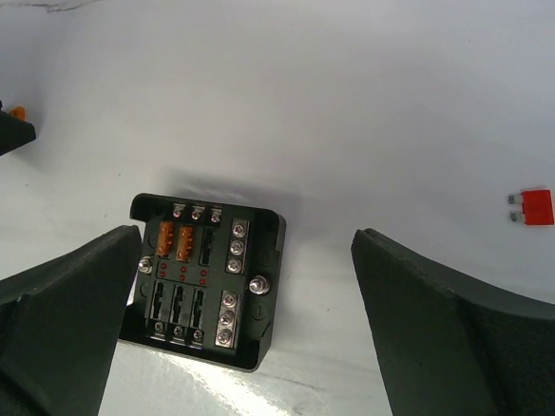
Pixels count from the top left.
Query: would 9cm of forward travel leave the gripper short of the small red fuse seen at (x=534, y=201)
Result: No
